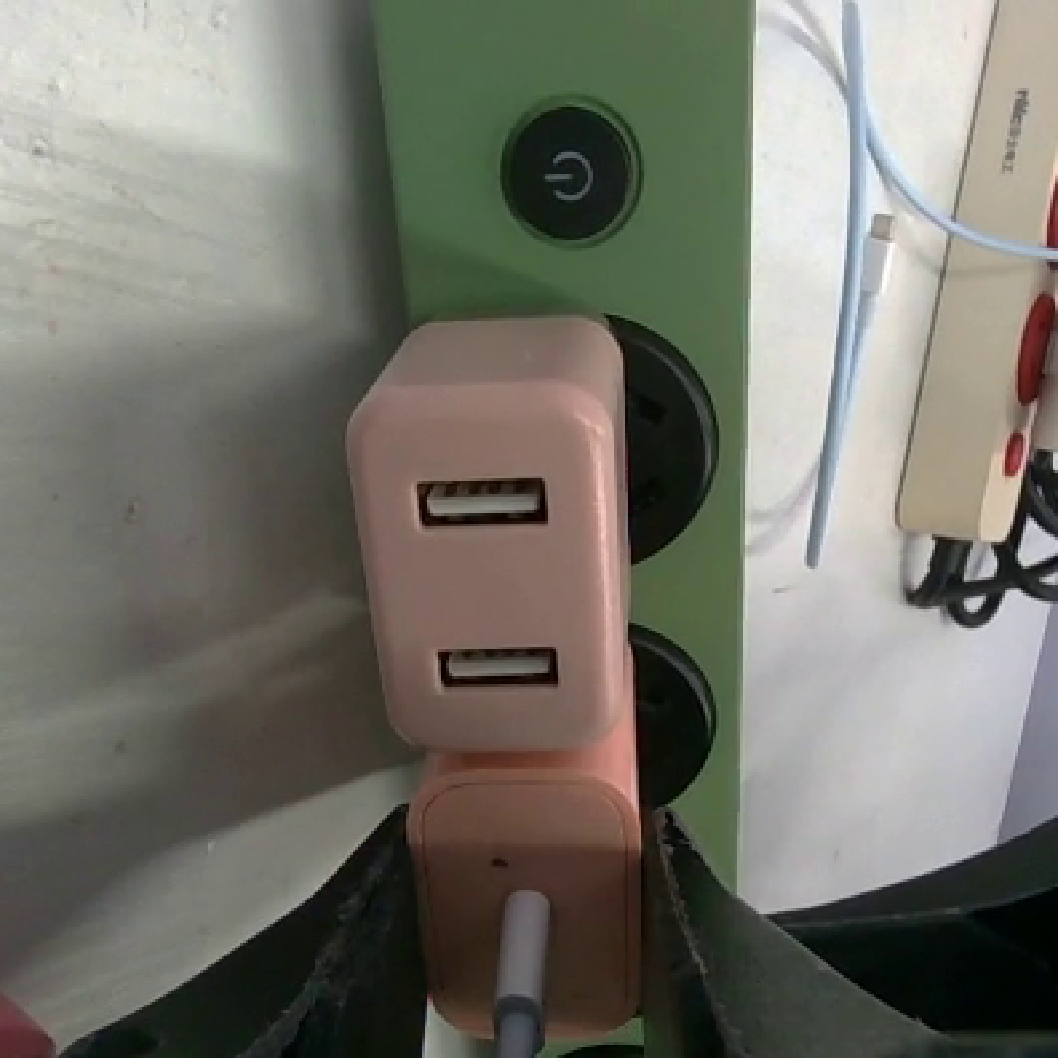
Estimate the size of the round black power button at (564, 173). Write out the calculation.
Actual size ≈ 1.6 cm
Edge pixels: (503, 173), (634, 173)
Apparent size = 634 - 503 = 131 px
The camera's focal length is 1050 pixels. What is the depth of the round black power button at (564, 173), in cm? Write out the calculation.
Depth = focal length * actual size / apparent size = 1050 * 1.6 / 131 = 12.8 cm
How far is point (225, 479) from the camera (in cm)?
13.9
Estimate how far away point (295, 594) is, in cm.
15.4
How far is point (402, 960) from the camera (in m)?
0.097
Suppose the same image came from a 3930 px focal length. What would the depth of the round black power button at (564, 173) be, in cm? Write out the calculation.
Depth = focal length * actual size / apparent size = 3930 * 1.6 / 131 = 48.0 cm
